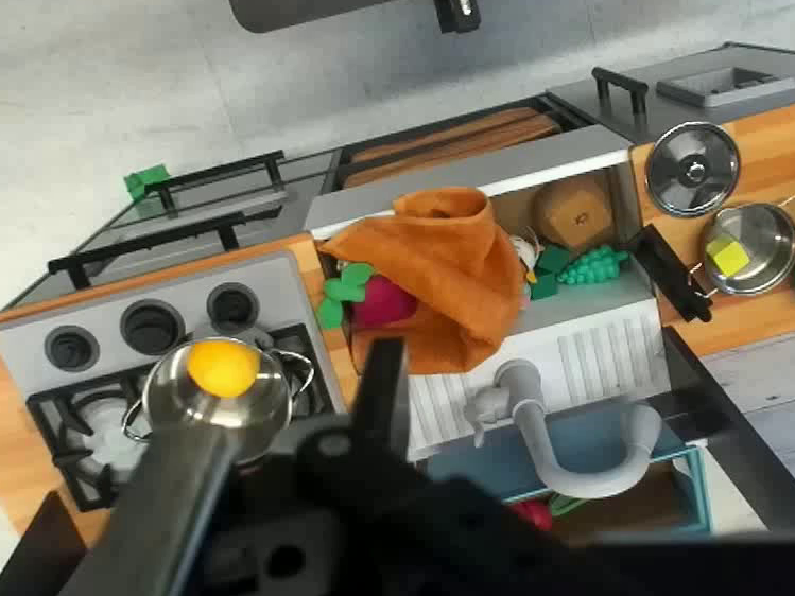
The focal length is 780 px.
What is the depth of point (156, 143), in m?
1.222
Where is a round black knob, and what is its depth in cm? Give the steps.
Position in the image: (154, 331)
Opposite edges: (122, 329), (182, 329)
Apparent size = 182 − 122 = 60 px
Physical size ≈ 5.5 cm
Depth = focal length × physical size ÷ apparent size = 780 × 5.5 ÷ 60 = 71.5 cm
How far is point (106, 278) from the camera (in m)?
0.778
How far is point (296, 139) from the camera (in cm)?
124.3
